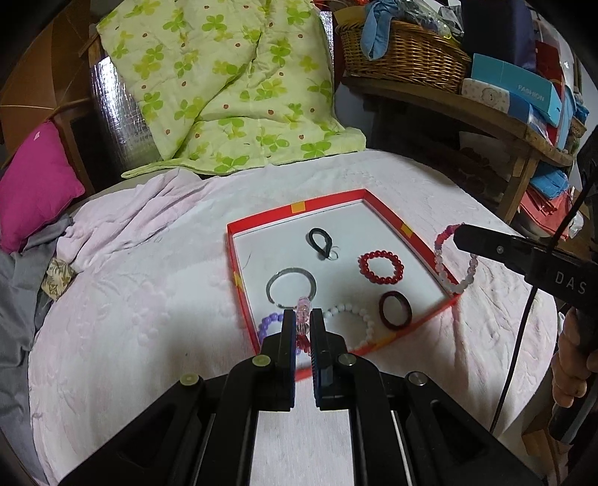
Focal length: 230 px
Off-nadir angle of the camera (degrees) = 48
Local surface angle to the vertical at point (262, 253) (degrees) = 89
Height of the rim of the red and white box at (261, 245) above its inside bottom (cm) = 2.1
